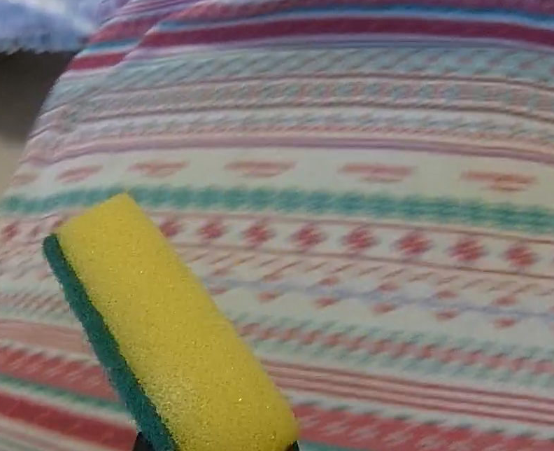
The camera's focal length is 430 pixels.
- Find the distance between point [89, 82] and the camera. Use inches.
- The depth is 13.8 inches.
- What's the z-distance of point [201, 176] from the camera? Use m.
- That's 0.285 meters.
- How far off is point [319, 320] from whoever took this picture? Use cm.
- Point [319, 320] sits about 22.5 centimeters away.
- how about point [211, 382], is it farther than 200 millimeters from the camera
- no
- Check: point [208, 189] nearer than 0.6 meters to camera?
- yes
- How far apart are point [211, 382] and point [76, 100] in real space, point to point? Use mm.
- Approximately 325 millimeters.
